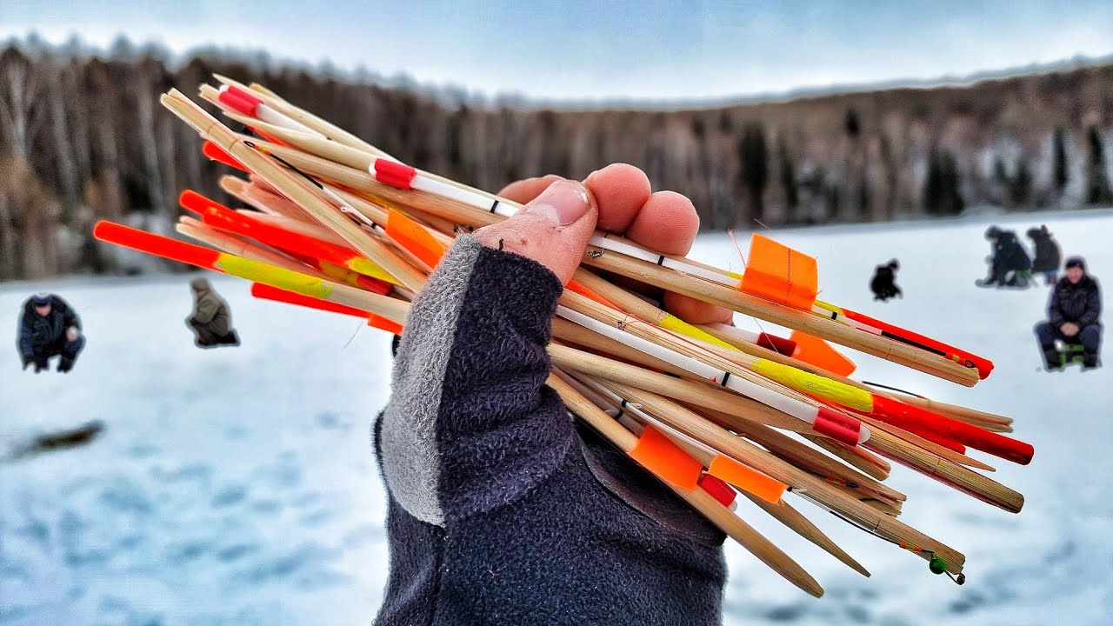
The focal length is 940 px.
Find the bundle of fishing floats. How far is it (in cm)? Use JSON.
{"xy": [609, 336], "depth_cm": 29.6}
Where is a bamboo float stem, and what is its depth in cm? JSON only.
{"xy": [780, 313], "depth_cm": 28.8}
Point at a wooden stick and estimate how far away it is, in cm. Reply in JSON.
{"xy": [694, 495], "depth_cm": 29.1}
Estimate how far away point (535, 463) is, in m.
0.243
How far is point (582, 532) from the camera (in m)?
0.250
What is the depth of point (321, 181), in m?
0.328
